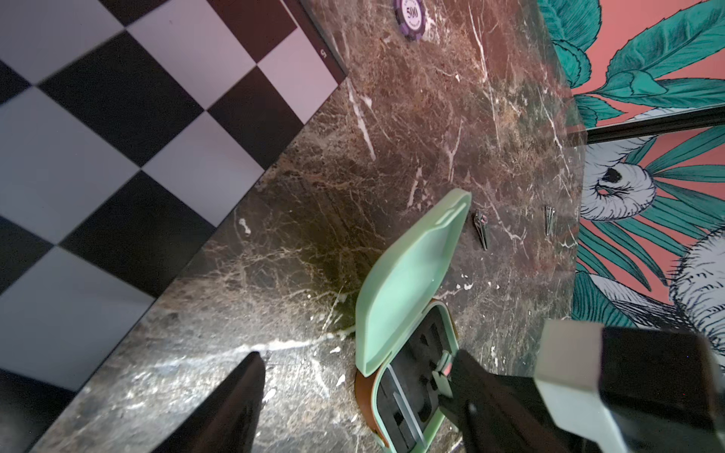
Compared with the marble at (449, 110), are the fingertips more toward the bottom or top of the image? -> bottom
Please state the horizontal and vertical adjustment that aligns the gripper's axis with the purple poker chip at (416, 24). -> 0.054 m right, 0.132 m up
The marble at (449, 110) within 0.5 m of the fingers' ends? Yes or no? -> yes
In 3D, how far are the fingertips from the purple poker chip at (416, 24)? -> 0.255 m
